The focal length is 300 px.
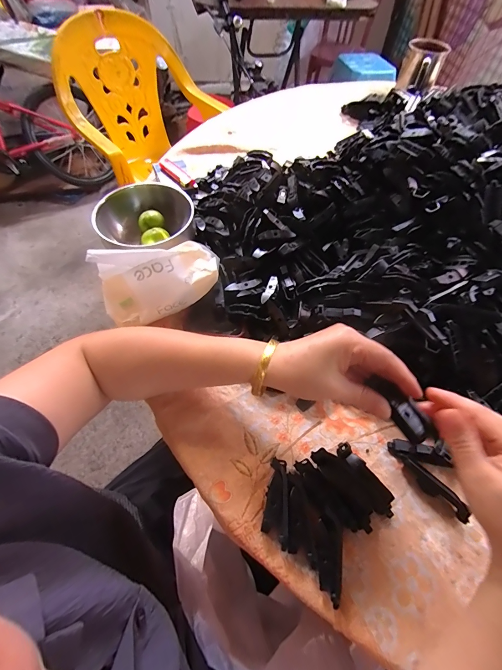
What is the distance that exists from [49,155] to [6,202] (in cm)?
31.5

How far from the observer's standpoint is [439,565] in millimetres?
275

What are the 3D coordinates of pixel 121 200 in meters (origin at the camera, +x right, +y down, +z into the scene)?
(-0.181, -0.188, 0.425)

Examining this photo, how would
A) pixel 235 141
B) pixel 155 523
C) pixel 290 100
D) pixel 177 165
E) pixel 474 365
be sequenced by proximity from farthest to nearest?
pixel 290 100 > pixel 235 141 > pixel 177 165 > pixel 155 523 > pixel 474 365

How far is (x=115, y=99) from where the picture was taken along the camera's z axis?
3.680ft

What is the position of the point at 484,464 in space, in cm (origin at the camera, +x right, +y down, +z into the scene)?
(16.3, 9.0, 21.2)

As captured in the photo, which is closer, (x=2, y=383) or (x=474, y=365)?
(x=2, y=383)

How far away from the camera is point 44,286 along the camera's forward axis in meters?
1.296

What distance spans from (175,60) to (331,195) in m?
1.147

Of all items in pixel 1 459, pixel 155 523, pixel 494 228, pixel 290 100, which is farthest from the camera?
pixel 290 100

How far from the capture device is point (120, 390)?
314 millimetres

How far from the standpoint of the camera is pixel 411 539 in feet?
0.938

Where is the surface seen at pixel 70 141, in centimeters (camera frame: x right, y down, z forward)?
(-86.0, -92.0, 144.8)

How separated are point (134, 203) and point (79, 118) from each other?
0.839m

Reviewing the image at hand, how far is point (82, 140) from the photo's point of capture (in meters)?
1.481

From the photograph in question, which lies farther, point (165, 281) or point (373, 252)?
point (373, 252)

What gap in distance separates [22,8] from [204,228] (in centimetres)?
183.8

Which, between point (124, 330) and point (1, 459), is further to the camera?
point (124, 330)

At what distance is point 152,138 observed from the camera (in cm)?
127.8

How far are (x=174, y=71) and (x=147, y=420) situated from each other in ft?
4.253

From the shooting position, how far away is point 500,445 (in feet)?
0.720

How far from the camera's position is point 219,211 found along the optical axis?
443 millimetres

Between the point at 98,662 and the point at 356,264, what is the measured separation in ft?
1.472
